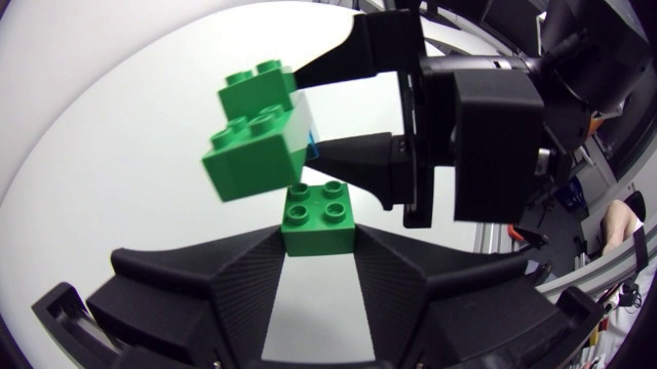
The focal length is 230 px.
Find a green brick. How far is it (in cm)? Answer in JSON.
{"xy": [318, 227], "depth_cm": 9.3}
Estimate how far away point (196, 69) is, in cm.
40.7
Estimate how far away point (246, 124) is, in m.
0.090
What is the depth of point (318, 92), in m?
0.414
